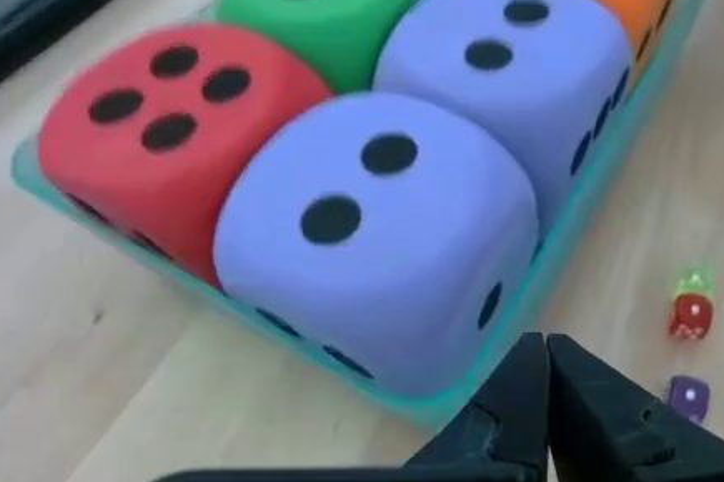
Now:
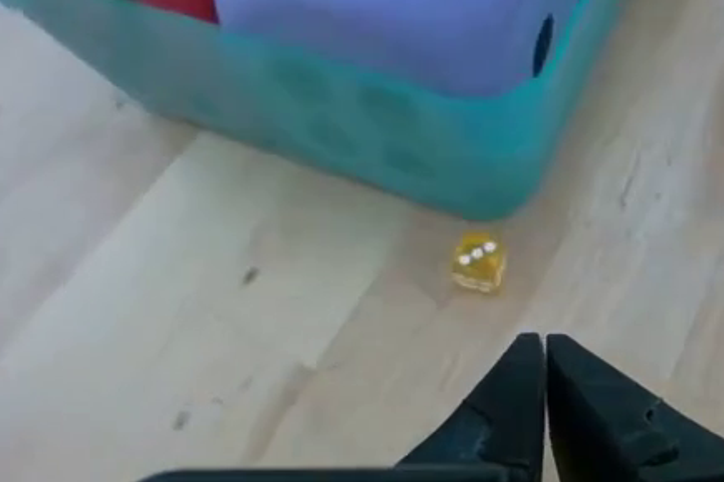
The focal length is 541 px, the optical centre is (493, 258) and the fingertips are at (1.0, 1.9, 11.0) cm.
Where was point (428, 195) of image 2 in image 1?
[390, 406]
